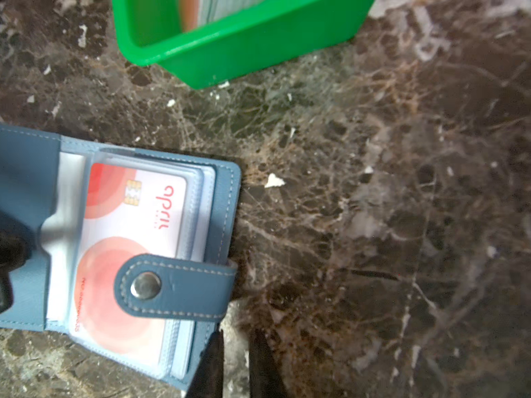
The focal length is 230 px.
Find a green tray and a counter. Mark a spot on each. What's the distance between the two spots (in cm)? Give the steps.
Green tray: pixel (228, 60), depth ≈ 9.2 cm
Counter: pixel (406, 177), depth ≈ 9.3 cm
Difference in the image plane ≈ 8.4 cm
Depth difference = 9.3 - 9.2 = 0.1 cm
Total distance = √(difference in the image plane² + depth difference²) = √(8.4² + 0.1²) = 8.4 cm
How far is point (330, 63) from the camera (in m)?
0.100
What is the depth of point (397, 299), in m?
0.093
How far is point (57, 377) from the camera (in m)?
0.137
